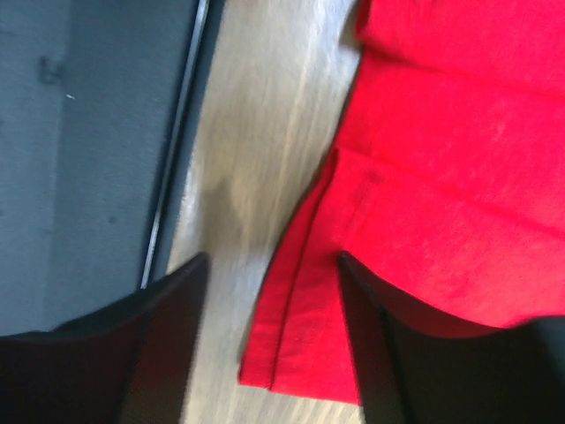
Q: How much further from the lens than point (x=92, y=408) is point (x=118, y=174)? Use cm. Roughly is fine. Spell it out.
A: Seven centimetres
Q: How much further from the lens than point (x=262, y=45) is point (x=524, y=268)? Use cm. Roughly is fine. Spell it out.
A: Four centimetres
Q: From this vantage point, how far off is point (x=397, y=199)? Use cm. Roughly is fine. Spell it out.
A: Fifteen centimetres
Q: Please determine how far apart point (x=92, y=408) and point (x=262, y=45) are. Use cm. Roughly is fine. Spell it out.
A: Twelve centimetres
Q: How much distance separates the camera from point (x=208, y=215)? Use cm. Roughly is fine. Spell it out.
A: Fifteen centimetres
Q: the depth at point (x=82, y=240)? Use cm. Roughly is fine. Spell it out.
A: Fifteen centimetres
